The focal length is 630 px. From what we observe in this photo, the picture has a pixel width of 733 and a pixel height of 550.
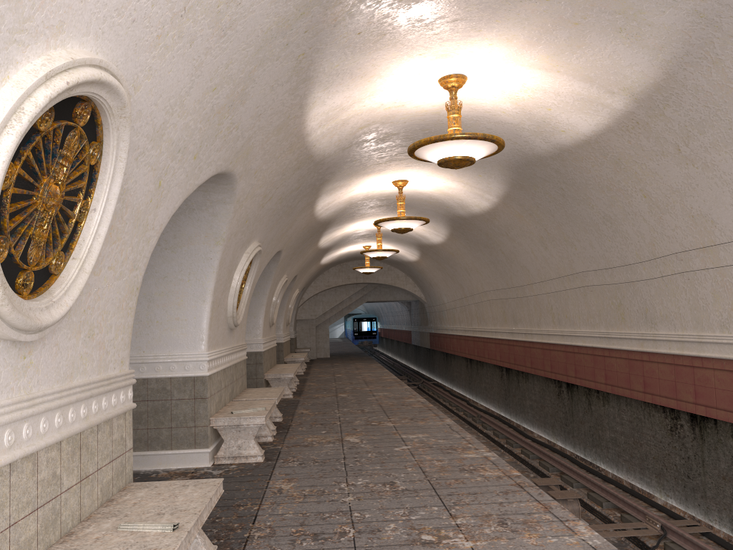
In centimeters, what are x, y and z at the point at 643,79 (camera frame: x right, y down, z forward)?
(251, -177, 576)

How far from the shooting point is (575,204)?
9.00 m

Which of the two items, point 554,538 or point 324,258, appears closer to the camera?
point 554,538

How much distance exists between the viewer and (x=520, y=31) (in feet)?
18.3

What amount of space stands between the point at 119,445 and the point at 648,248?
658 centimetres

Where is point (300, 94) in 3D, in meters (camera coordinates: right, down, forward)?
(-0.57, -1.56, 5.50)

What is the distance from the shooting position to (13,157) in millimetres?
3016

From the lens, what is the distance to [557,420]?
12.2 meters

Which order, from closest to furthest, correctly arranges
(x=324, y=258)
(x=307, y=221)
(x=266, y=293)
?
1. (x=307, y=221)
2. (x=266, y=293)
3. (x=324, y=258)

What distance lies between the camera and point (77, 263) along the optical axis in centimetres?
305

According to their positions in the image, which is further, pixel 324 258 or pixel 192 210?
pixel 324 258

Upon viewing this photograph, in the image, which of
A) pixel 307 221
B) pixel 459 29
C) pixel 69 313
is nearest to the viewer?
pixel 69 313

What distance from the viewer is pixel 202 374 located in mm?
6907

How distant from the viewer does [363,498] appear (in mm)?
5417

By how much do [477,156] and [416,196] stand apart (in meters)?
6.28

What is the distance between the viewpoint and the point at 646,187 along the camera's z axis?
7.24 meters

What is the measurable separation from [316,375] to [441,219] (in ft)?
21.5

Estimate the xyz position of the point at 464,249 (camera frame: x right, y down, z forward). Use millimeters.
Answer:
(2417, -629, 15701)

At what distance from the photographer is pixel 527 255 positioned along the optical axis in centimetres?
1213

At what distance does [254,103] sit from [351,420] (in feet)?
19.8

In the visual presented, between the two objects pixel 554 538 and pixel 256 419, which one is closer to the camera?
pixel 554 538

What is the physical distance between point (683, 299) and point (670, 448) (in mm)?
2063

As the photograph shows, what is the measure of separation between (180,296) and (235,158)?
84.1 inches
